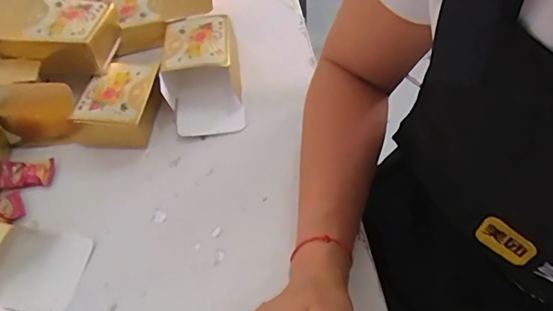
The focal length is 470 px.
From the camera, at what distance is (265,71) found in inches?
20.65

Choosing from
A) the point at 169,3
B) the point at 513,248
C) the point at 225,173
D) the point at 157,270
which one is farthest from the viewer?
the point at 169,3

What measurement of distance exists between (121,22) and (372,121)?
31.4 centimetres

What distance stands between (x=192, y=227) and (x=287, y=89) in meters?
0.181

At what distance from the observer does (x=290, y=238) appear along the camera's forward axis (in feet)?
1.330

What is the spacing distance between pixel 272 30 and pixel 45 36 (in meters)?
0.248

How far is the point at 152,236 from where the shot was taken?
0.419m

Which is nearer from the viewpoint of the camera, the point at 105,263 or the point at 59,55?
the point at 105,263

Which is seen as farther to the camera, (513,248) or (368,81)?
(368,81)

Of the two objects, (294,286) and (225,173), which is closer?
(294,286)

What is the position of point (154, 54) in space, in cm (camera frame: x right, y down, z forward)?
(-14.9, -12.4, 57.5)

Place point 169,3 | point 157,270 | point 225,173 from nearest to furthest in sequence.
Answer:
1. point 157,270
2. point 225,173
3. point 169,3

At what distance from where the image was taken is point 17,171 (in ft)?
1.538

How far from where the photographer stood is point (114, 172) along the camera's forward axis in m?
0.470

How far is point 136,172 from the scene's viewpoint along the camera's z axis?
1.527ft

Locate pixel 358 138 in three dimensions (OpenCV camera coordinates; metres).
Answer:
(0.068, -0.014, 0.388)

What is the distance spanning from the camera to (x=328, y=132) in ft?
1.284

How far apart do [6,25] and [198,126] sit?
0.222 m

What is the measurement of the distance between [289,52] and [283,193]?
0.620 feet

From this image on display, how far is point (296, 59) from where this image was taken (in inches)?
20.91

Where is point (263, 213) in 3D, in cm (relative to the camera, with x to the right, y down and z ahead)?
(-1.2, 5.2, 42.3)

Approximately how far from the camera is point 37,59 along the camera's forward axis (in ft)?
1.562

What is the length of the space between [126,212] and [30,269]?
0.304 ft
